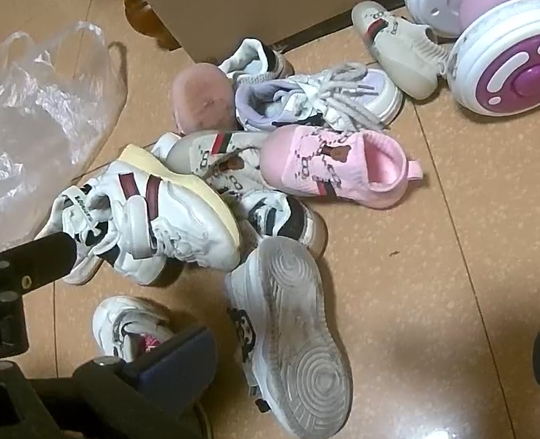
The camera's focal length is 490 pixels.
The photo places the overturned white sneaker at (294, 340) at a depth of 38.5 centimeters.
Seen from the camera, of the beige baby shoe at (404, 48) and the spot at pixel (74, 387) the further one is the beige baby shoe at (404, 48).
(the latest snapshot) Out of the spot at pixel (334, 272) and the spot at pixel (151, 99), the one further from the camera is the spot at pixel (151, 99).
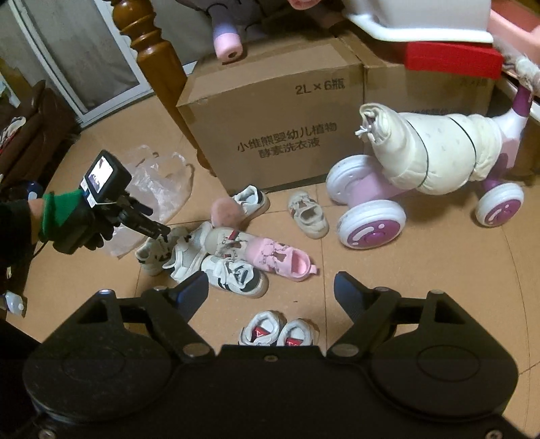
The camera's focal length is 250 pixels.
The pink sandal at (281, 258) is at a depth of 46.6 centimeters.
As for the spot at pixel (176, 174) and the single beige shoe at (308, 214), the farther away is the spot at pixel (176, 174).
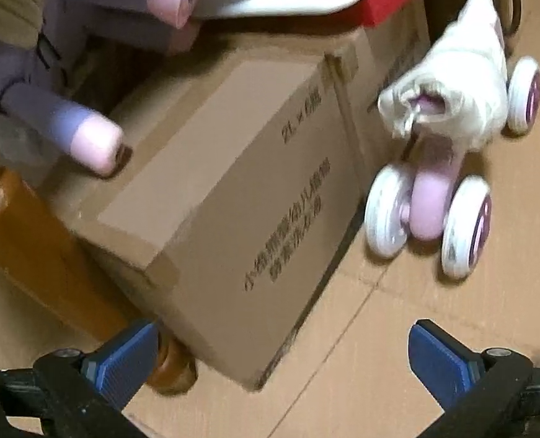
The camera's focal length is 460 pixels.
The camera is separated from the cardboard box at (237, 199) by 49.1 centimeters.
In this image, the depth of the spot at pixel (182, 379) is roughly 62.7 centimeters.
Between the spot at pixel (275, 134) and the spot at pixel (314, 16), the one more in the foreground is the spot at pixel (275, 134).
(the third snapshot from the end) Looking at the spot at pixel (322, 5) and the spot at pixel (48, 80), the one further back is the spot at pixel (48, 80).
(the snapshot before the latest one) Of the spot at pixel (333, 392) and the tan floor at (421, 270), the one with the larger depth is the tan floor at (421, 270).
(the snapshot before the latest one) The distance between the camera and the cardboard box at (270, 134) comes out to 49.6 centimeters.
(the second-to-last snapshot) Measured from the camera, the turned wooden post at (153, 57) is 39.9 centimeters away.
